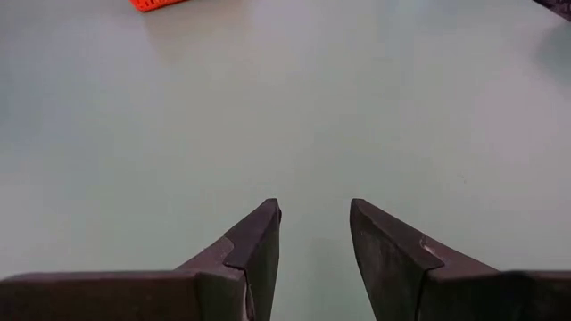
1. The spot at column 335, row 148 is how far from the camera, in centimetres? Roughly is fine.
Around 19 centimetres
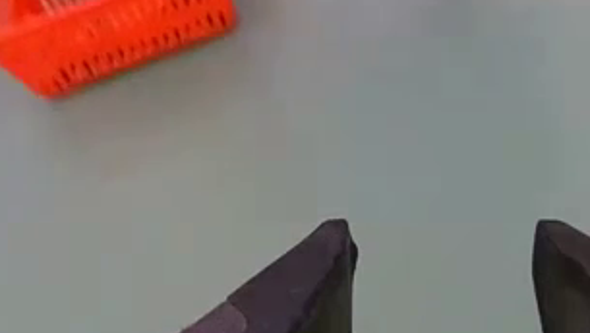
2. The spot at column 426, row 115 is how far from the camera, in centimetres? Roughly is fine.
Around 30 centimetres
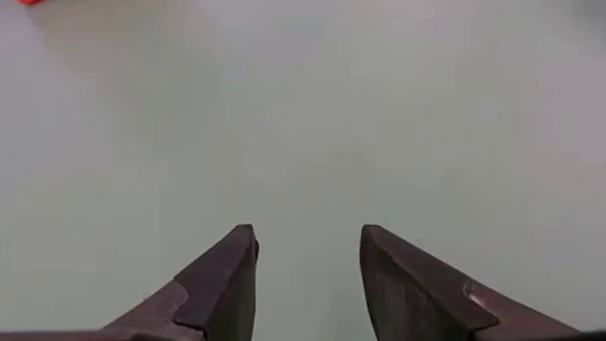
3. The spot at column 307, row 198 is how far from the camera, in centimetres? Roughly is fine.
Around 19 centimetres
